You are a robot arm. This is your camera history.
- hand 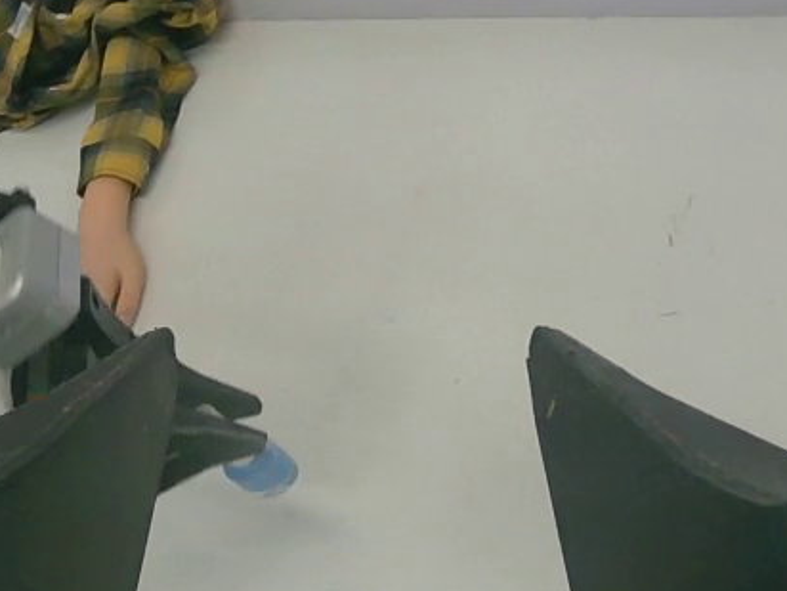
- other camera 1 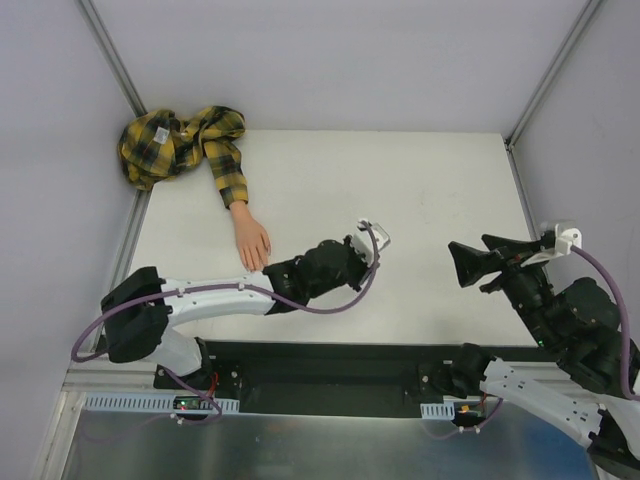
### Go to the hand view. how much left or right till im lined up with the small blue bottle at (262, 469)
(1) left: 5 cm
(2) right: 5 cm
1

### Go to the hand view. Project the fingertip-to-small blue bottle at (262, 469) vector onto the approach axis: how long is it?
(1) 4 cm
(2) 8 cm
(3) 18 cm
2

